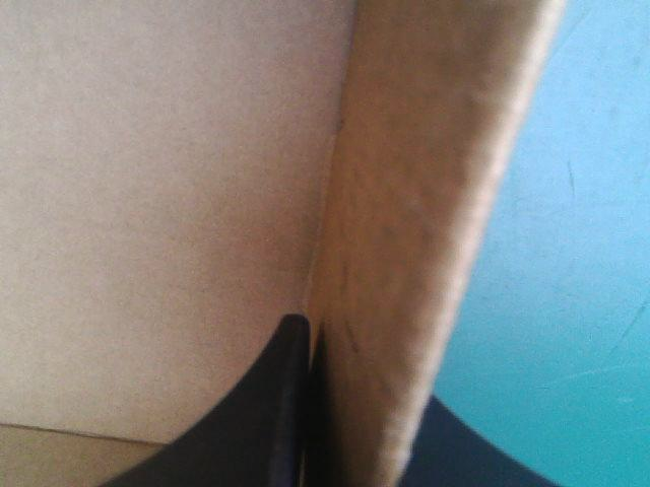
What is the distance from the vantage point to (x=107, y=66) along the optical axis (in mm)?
140

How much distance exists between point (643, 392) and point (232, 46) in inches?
7.04

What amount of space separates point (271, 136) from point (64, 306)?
3.32 inches

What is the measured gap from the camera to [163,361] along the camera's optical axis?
165mm

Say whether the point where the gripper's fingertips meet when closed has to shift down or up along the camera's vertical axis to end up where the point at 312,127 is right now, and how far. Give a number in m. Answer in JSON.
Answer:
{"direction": "up", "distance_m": 0.059}

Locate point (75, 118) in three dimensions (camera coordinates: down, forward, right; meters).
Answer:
(-0.029, 0.143, -0.070)

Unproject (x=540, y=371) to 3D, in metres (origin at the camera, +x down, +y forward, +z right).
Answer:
(0.052, 0.173, 0.074)

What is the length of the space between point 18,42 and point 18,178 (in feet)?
0.12

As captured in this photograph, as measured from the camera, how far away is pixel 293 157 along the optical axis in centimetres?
14.9

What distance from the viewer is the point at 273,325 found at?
0.537ft

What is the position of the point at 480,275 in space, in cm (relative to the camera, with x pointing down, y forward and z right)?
(1.8, 16.3, 5.1)

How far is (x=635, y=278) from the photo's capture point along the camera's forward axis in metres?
0.17

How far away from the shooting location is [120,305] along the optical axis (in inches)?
6.26

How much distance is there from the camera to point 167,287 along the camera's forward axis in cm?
15.8

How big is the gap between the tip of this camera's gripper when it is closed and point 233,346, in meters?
0.05

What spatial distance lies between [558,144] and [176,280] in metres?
0.12

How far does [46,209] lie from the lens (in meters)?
0.15

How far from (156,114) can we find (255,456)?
0.350 ft

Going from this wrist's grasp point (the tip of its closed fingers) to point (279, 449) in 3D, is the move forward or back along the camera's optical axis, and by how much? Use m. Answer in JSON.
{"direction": "back", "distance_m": 0.053}

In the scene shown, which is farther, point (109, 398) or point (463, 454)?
point (109, 398)

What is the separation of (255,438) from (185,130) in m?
0.10

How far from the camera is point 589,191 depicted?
15.7 centimetres

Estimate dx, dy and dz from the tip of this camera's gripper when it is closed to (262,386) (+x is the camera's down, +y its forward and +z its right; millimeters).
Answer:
(-4, -37, -12)

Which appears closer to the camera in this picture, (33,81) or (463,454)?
(463,454)

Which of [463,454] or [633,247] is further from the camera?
[633,247]
